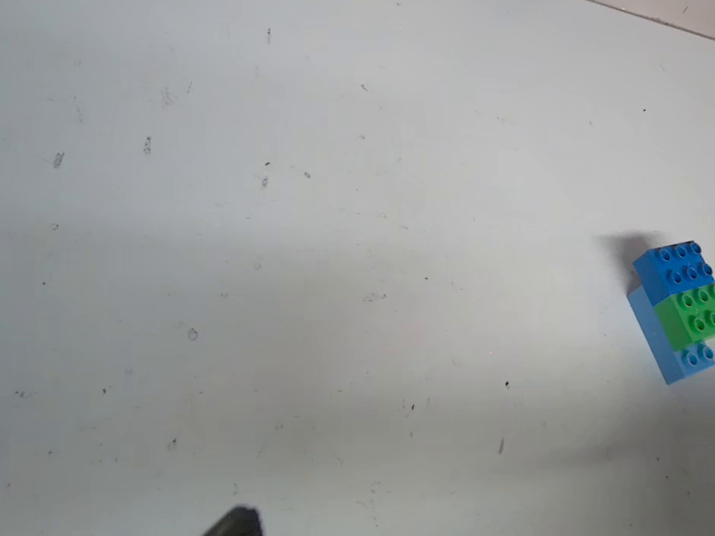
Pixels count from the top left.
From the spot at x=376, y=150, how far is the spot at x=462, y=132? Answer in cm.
approximately 7.1 centimetres
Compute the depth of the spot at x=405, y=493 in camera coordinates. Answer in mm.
approximately 266 millimetres
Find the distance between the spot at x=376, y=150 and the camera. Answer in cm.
approximately 35.6 centimetres
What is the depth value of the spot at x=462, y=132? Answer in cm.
approximately 37.8 centimetres
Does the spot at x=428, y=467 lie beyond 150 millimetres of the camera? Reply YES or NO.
YES
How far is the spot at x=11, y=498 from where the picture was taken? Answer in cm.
approximately 25.0 centimetres
